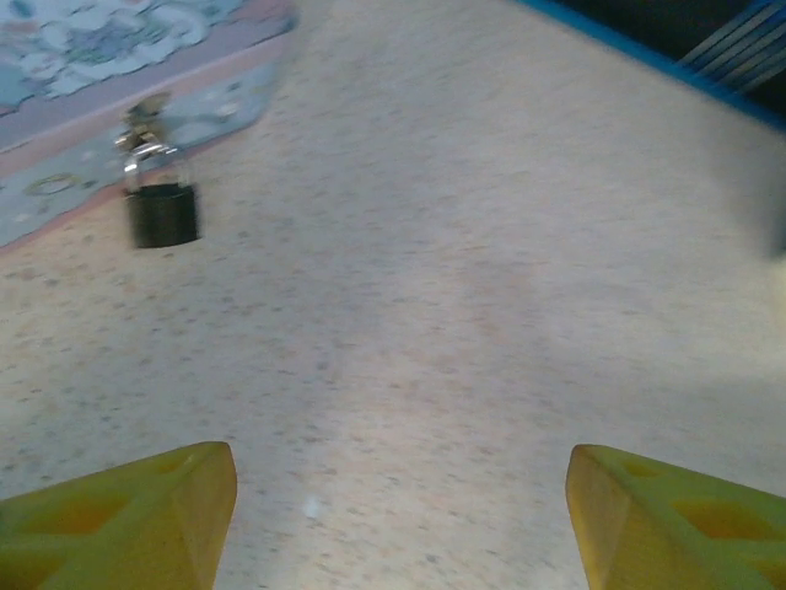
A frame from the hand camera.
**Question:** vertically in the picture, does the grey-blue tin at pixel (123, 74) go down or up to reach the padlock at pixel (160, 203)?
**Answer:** down

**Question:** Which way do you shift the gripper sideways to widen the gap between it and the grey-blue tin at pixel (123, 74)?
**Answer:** right

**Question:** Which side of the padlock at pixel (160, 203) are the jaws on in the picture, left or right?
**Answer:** right

